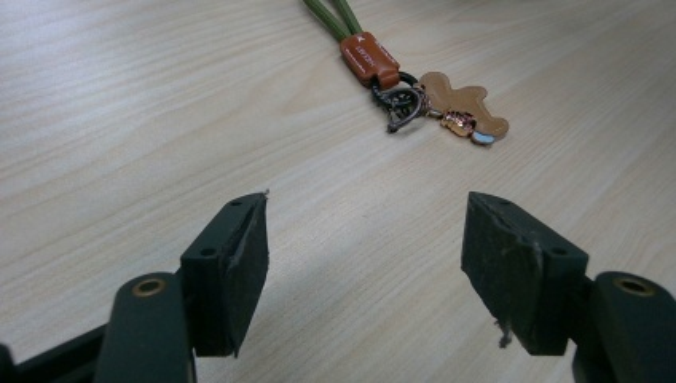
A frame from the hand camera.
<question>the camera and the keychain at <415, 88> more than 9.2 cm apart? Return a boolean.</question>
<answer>True</answer>
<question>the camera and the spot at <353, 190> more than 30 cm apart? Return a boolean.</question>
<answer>False</answer>
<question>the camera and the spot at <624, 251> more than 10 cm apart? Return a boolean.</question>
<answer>True</answer>
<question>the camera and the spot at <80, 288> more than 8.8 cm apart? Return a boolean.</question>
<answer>True</answer>
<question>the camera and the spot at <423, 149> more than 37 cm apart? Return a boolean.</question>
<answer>False</answer>
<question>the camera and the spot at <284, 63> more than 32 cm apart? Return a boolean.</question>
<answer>False</answer>
